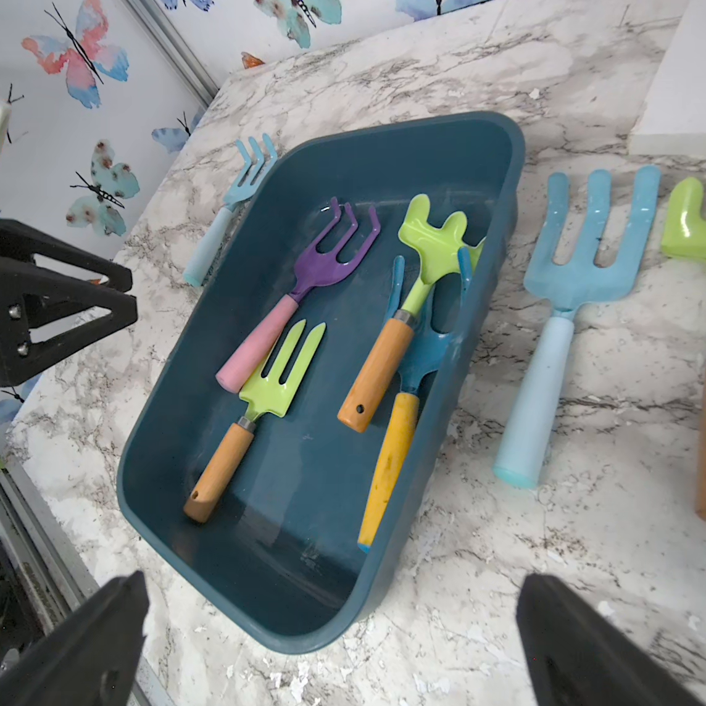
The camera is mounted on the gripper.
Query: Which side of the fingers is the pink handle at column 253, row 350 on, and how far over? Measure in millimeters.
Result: The arm's lateral step to align the jaws with the pink handle at column 253, row 350 is 62 millimeters left.
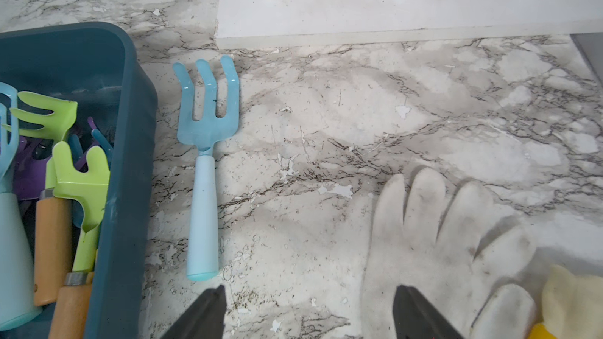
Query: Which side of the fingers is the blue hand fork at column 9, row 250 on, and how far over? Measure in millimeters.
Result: The arm's lateral step to align the jaws with the blue hand fork at column 9, row 250 is 236 millimeters left.
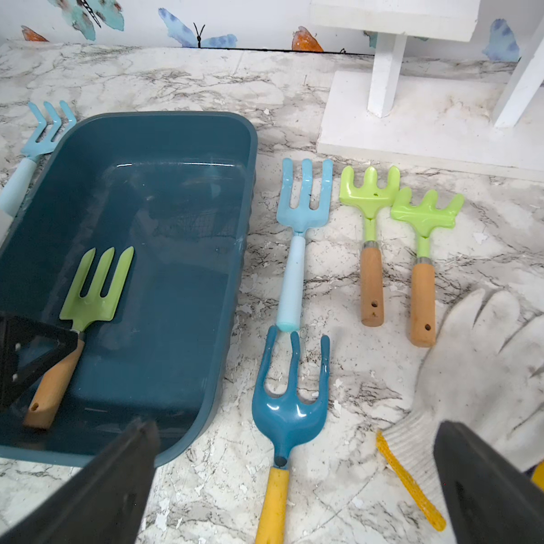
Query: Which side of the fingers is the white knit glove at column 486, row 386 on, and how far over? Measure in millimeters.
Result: The arm's lateral step to align the jaws with the white knit glove at column 486, row 386 is 179 millimeters right.
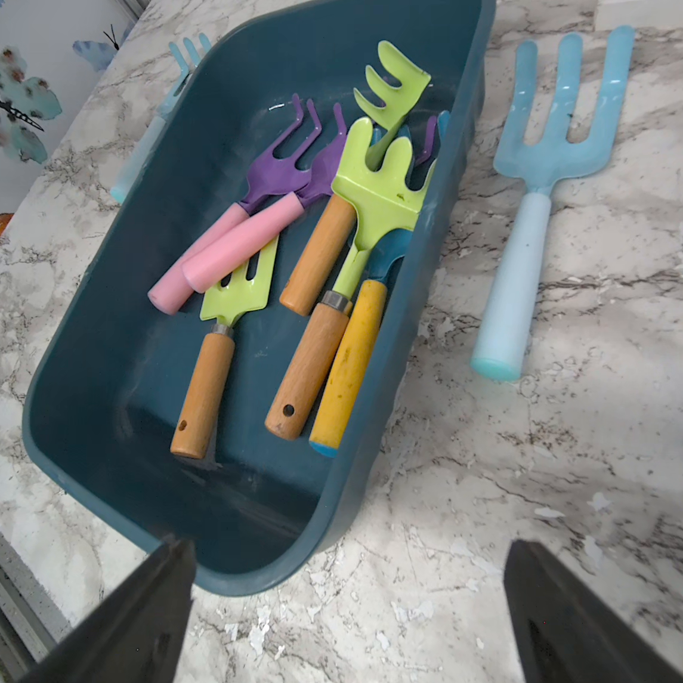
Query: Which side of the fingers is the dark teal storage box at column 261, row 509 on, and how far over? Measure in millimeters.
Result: The arm's lateral step to align the jaws with the dark teal storage box at column 261, row 509 is 47 millimeters left.
